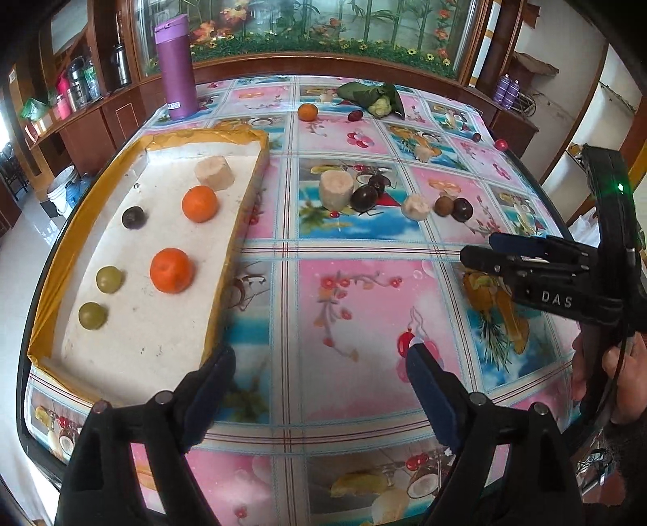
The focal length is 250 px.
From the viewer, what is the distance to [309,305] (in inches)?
7.21

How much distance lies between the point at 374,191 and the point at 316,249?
83mm

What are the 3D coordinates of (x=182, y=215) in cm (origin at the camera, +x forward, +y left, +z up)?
(21.7, 13.7, 6.3)

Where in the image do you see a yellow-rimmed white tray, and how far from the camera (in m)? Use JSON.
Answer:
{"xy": [243, 136], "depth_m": 0.244}

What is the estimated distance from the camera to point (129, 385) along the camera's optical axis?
0.134 metres

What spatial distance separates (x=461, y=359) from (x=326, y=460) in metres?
0.128

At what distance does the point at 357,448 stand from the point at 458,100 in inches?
63.44

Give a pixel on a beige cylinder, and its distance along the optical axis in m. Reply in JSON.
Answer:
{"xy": [214, 173], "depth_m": 0.214}

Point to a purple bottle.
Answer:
(176, 68)

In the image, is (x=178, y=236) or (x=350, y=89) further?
(x=350, y=89)

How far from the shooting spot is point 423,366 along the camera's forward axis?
0.090 m

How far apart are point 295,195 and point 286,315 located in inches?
5.05

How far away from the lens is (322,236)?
0.217m

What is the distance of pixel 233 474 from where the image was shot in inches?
4.50

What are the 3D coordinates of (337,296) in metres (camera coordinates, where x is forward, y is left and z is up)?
(0.188, -0.013, -0.014)

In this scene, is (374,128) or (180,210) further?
(374,128)

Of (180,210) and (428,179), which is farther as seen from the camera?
(428,179)

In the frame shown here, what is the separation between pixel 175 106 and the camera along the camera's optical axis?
317mm

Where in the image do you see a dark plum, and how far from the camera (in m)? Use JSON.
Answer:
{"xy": [133, 217], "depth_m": 0.194}

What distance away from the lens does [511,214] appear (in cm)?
27.5

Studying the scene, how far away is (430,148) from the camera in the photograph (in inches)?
13.07
